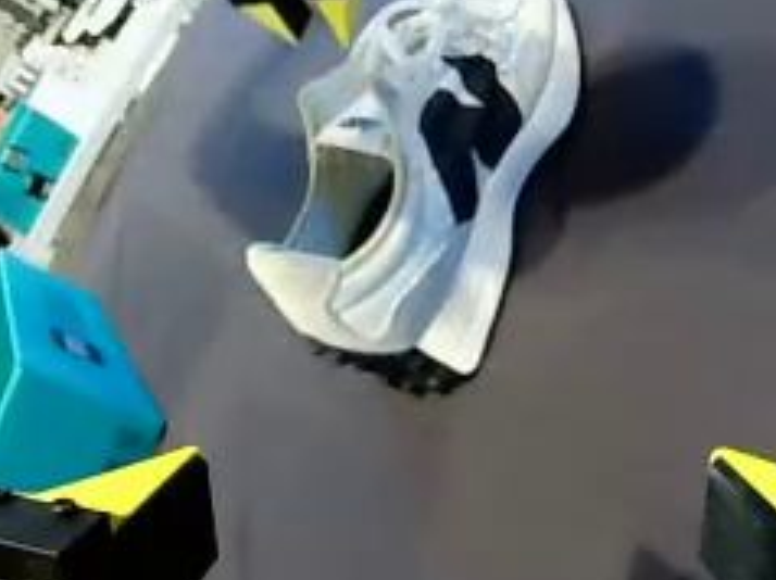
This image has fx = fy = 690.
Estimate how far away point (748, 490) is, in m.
0.10
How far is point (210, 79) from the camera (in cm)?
87.7
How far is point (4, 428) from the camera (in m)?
0.43
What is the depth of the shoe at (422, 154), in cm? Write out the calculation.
Physical size ~ 12.9 cm
Edges: (301, 109), (521, 191)
Apparent size = sqrt((521 - 301)**2 + (191 - 109)**2) = 235 px
Depth = focal length * physical size / apparent size = 690 * 12.9 / 235 = 37.9 cm
